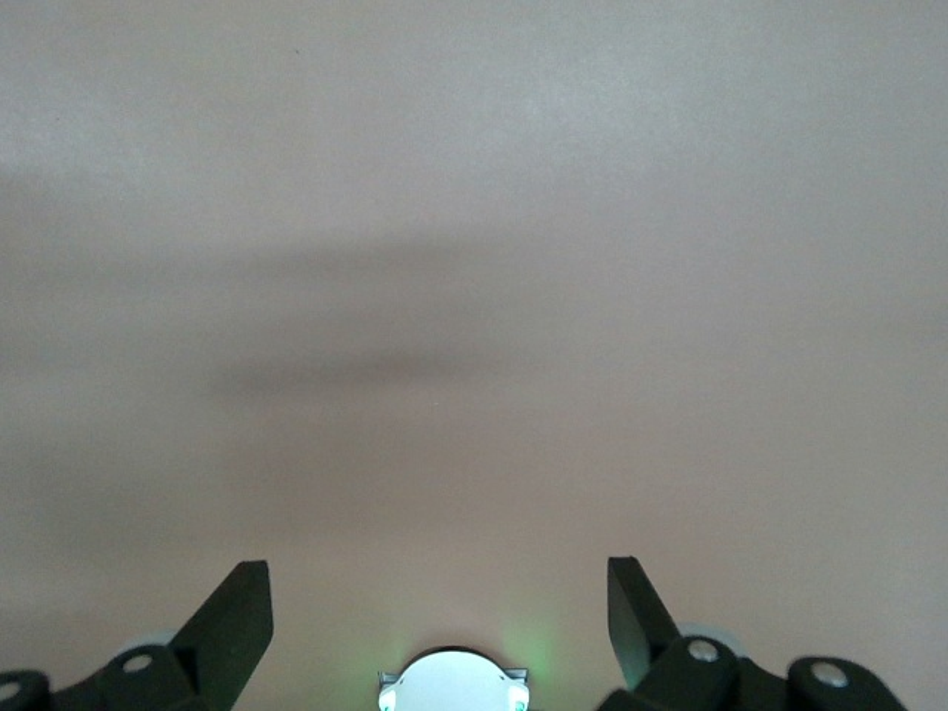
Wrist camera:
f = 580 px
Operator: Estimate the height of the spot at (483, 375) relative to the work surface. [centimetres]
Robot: It's 0.0 centimetres up.
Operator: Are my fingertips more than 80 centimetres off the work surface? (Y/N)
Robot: N
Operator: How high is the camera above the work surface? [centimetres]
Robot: The camera is at 56.5 centimetres.
